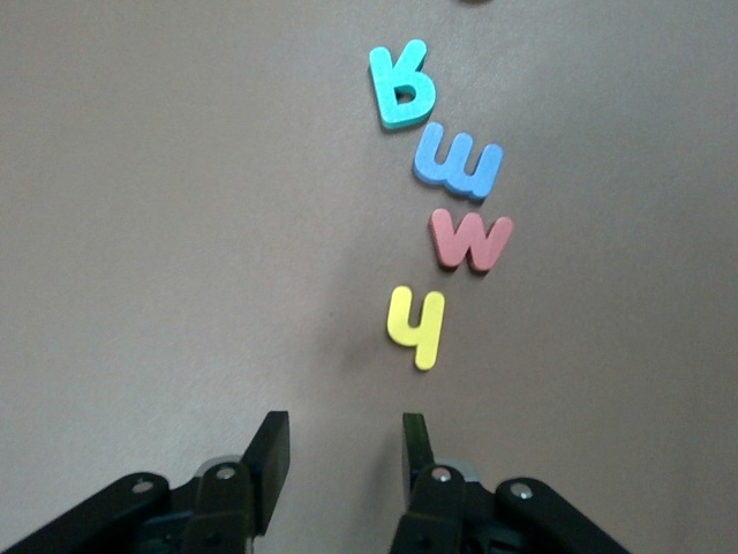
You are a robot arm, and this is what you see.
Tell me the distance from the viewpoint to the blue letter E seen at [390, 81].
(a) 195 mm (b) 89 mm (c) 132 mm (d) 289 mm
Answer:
(a)
